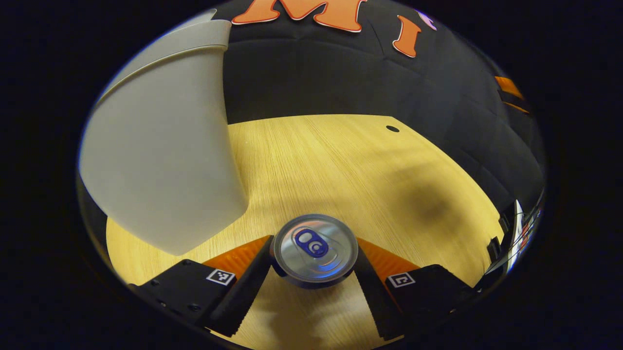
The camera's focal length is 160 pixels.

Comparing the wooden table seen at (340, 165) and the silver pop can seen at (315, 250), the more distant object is the wooden table.
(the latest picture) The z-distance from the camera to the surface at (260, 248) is 11.8 centimetres.
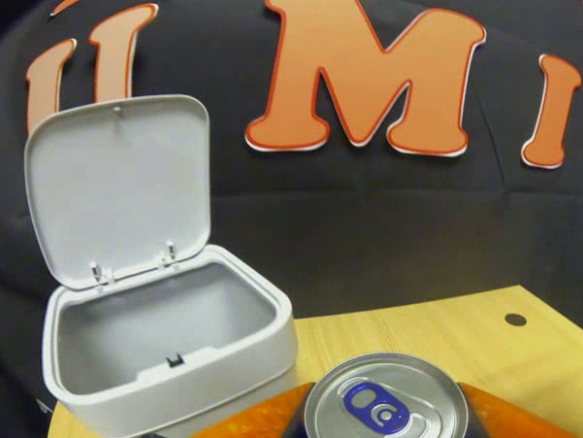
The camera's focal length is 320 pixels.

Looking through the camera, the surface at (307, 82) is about 41.5 centimetres away.
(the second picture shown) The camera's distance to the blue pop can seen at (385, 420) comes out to 9.3 centimetres.
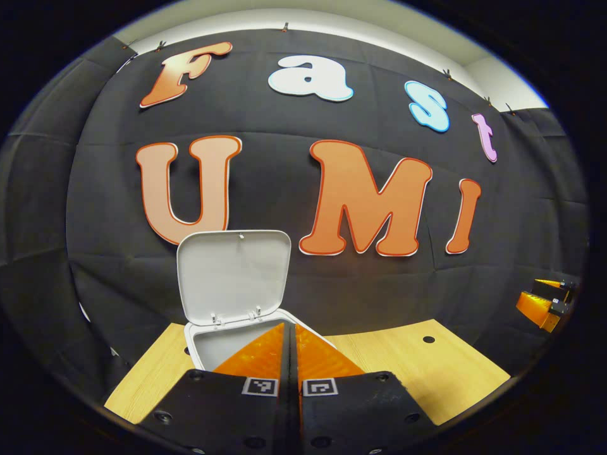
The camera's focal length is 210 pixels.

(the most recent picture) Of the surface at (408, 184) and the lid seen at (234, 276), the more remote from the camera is the surface at (408, 184).
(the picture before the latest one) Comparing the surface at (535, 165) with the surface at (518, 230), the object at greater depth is the surface at (518, 230).
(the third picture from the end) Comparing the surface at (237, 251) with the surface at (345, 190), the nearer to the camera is the surface at (237, 251).
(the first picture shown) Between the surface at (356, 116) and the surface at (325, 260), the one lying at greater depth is the surface at (356, 116).
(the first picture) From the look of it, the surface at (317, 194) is 27.8 centimetres from the camera.
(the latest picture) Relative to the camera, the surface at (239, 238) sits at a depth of 30.5 centimetres.
